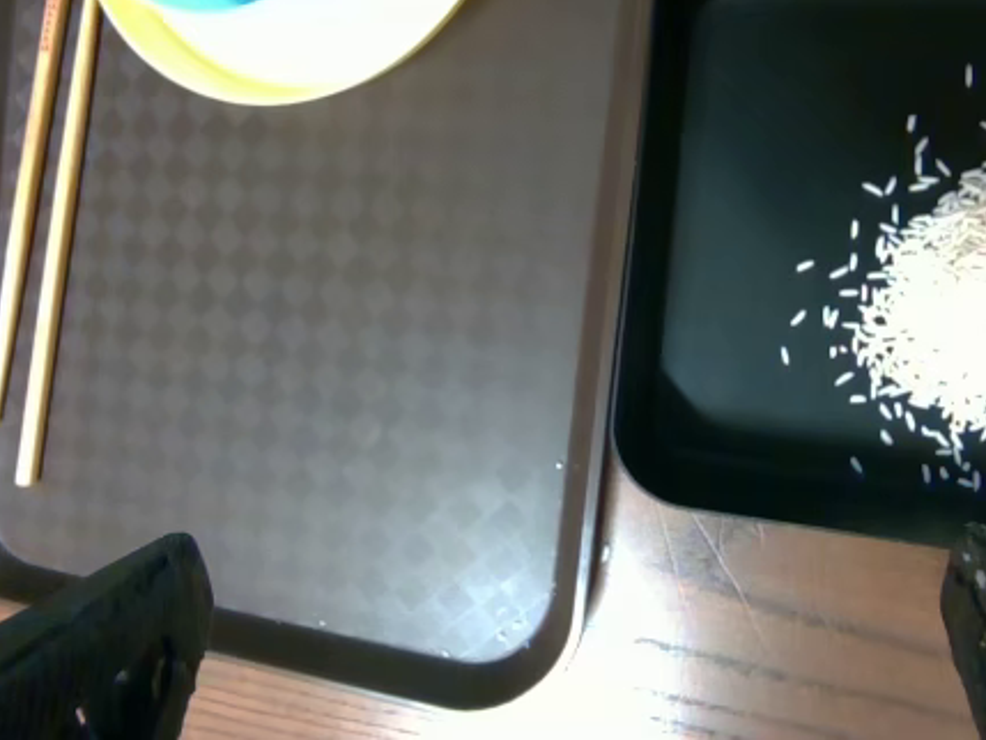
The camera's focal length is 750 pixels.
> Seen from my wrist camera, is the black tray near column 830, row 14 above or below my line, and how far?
In the end effector's frame, the black tray near column 830, row 14's up/down displacement from the approach line is 6.2 cm up.
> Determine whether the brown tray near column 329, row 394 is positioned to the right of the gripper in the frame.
Nope.
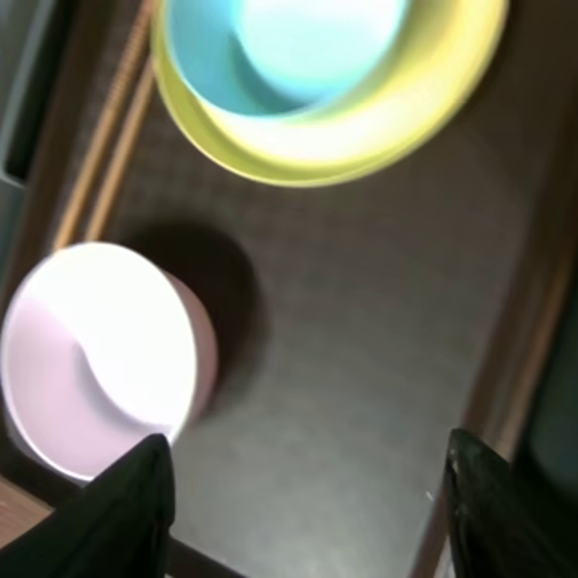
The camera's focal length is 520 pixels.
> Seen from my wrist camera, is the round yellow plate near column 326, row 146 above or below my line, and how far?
In the end effector's frame, the round yellow plate's up/down displacement from the approach line is 2.4 cm up.
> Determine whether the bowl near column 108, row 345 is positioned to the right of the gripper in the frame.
Nope.
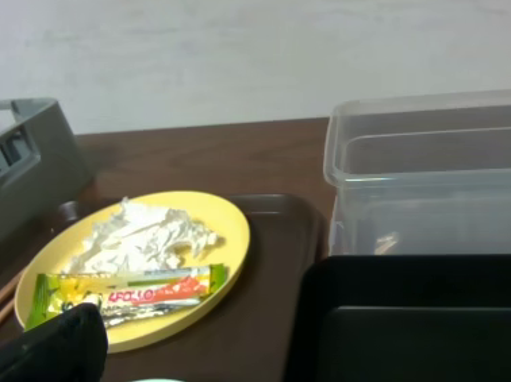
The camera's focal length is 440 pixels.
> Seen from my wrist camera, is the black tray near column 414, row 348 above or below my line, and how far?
In the end effector's frame, the black tray near column 414, row 348's up/down displacement from the approach line is 14.4 cm down.
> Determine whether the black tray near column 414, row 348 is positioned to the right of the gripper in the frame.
Yep.
